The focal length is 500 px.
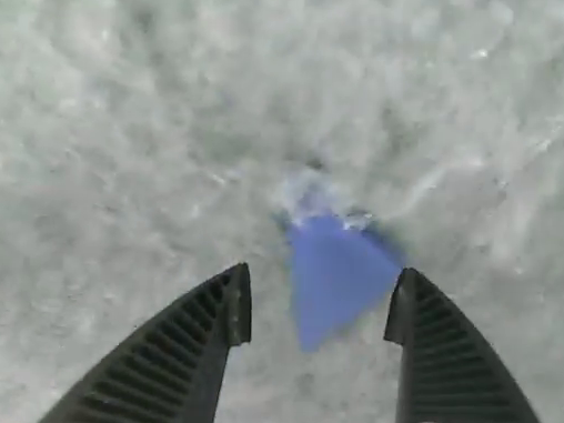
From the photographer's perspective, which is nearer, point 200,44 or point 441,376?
point 441,376

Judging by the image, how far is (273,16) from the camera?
129mm

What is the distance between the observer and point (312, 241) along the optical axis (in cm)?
16.0

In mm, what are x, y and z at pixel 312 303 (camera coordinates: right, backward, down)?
(10, -171, 31)

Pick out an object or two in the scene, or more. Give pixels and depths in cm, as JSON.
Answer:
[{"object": "blue triangle", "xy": [335, 271], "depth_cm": 16.4}]

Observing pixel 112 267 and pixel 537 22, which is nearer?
pixel 537 22

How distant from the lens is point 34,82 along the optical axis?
0.468 ft

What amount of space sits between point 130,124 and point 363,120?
67mm

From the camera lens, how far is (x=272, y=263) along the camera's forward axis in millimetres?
165

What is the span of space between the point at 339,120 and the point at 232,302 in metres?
0.060

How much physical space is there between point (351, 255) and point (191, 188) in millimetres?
55

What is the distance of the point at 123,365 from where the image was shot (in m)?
0.091

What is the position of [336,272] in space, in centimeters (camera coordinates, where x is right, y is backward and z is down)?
(1.8, -16.5, 2.0)

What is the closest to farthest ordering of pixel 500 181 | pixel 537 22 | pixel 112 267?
pixel 537 22 → pixel 500 181 → pixel 112 267

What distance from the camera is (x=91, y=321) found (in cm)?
18.4

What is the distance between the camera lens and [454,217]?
5.97 inches

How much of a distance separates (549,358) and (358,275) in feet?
0.235

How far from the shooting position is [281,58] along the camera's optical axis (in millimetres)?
134
